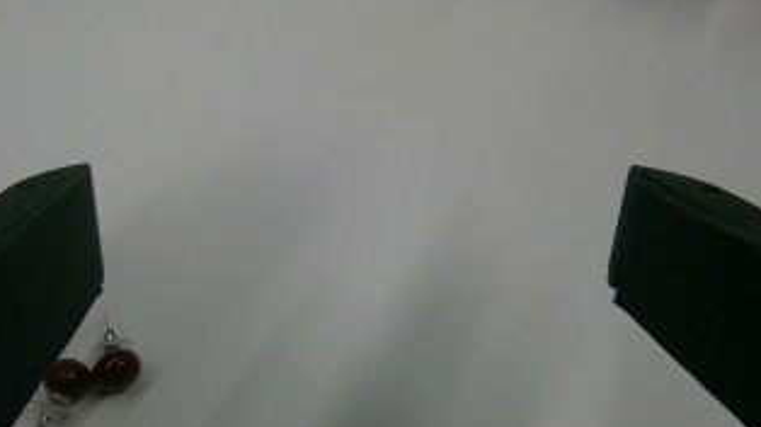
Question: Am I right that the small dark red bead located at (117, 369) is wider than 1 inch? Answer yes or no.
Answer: No

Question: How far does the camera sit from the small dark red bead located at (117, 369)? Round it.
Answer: Around 0.14 meters

